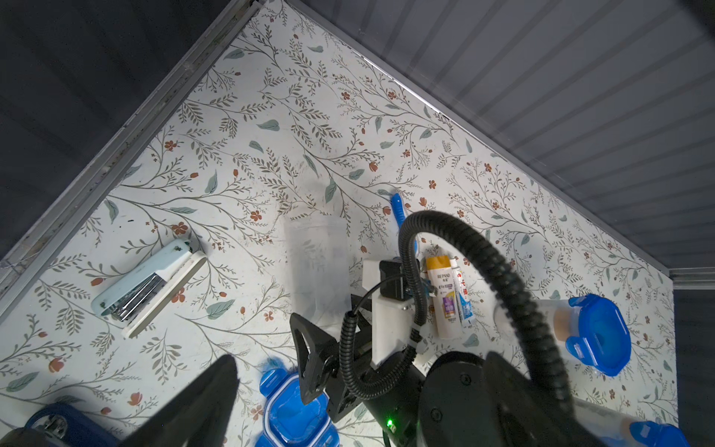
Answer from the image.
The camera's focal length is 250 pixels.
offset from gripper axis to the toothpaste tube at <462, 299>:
right by 17.7 cm, down by 20.6 cm
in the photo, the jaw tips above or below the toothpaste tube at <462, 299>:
below
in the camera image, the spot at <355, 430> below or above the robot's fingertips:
below
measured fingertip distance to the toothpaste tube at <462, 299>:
37.3 cm
